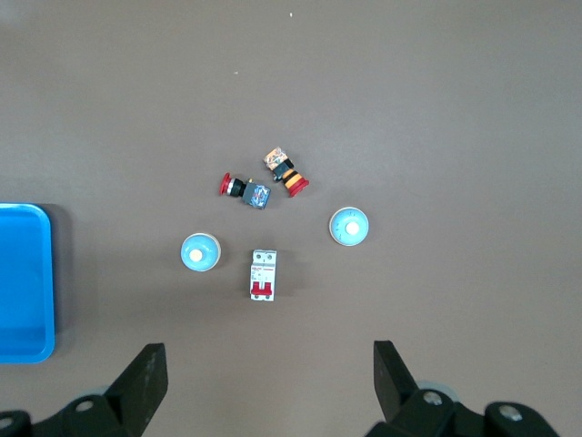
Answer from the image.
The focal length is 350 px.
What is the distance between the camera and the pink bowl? I can't see the pink bowl here.
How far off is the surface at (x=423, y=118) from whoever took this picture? Around 57.8cm.
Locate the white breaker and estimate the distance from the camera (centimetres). (x=263, y=276), 53.0cm
